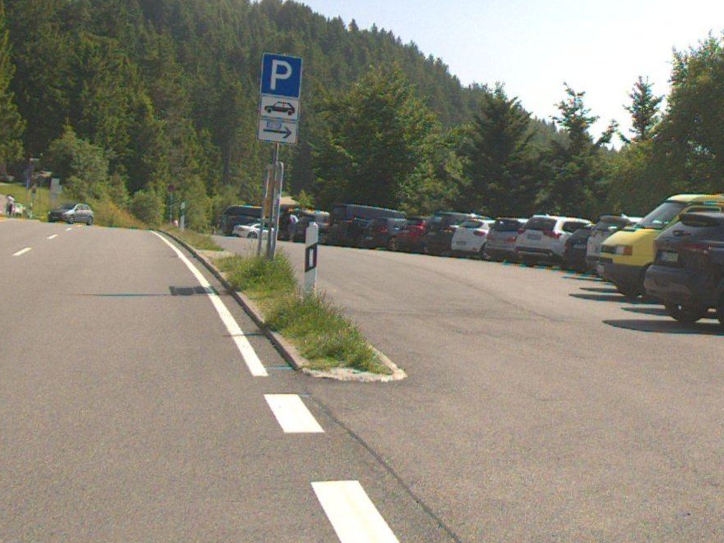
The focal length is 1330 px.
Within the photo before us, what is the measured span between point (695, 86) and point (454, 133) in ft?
92.5

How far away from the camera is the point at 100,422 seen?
8850mm

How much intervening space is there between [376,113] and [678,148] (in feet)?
94.3

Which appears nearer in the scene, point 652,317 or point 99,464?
point 99,464

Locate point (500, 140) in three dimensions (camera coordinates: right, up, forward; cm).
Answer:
(671, 604, 6436)

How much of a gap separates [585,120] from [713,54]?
18.2m

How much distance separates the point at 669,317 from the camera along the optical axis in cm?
1974

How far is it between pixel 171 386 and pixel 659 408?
12.5ft

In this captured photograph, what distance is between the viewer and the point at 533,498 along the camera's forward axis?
6.83 m

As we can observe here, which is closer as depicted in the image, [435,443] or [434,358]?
[435,443]

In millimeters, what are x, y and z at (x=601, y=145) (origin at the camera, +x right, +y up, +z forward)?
(11626, 5782, 63956)

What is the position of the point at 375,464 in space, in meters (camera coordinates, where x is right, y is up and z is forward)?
(0.08, -1.02, 7.54)

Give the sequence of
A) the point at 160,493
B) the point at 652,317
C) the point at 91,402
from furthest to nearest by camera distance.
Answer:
the point at 652,317, the point at 91,402, the point at 160,493

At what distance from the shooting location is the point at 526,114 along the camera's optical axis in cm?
6396

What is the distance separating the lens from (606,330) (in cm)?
1726

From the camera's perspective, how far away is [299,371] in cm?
1127

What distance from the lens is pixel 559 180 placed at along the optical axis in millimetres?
62415

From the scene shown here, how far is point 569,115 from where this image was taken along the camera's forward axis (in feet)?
209

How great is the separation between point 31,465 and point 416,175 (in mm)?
64950

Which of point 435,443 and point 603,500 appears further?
point 435,443

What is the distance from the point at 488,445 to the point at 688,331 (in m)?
9.71

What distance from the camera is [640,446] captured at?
8.64 m

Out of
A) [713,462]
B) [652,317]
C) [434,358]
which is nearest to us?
[713,462]
